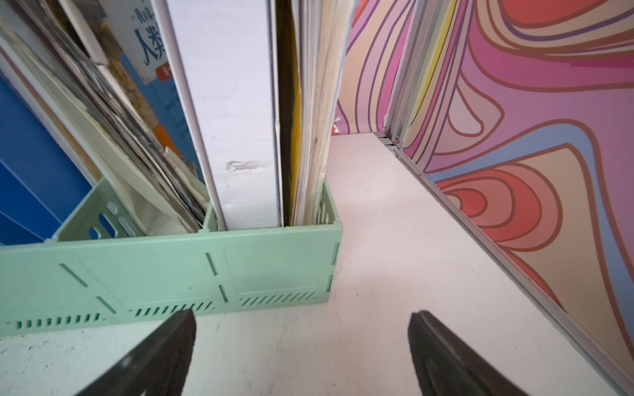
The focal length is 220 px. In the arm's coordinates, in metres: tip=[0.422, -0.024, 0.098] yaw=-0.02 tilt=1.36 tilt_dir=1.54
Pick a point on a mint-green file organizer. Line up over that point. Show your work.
Mint-green file organizer: pixel (73, 282)
Spot straight below the gripper: (300, 386)
Gap right in the image ≈ -0.146 m
Gap up in the image ≈ 0.033 m
Image right, in the arm's axes = (cos(yaw), sin(yaw)) = (cos(-0.02), sin(-0.02)) = (1.000, -0.020)
Image up, in the arm's axes = (-sin(yaw), cos(yaw)) = (0.020, 1.000)
Move = gap right × image right + gap up × image up = -0.146 × (1.000, -0.020) + 0.033 × (0.020, 1.000) = (-0.145, 0.036) m
Target = tip + move = (0.422, -0.024) + (-0.145, 0.036) = (0.277, 0.012) m
Length of the move = √((-0.145)² + 0.036²) = 0.149 m
Lined up before the move (within 0.02 m)? 0.149 ≥ 0.02, so no
